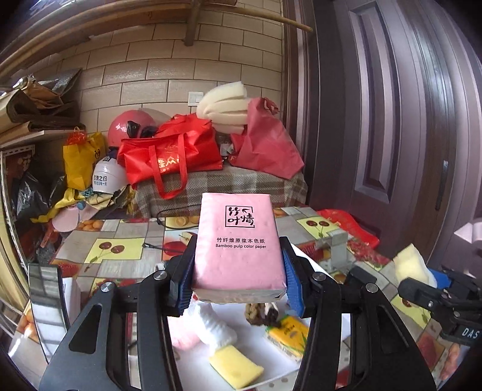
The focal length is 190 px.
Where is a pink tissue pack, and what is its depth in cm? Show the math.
Location: (238, 244)
Edges: (195, 247), (281, 249)
Size in pixels = sqrt((281 - 195)^2 + (249 - 247)^2) = 86 px
True size: about 4.7 cm
Distance = focal length * true size / size in pixels = 190 * 4.7 / 86 = 10.4 cm
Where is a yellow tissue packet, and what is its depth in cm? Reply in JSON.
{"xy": [288, 334], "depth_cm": 19.7}
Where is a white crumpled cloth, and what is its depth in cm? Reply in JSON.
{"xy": [215, 326], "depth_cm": 18.7}
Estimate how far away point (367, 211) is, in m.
0.685
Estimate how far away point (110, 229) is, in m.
0.464
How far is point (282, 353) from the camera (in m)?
0.185
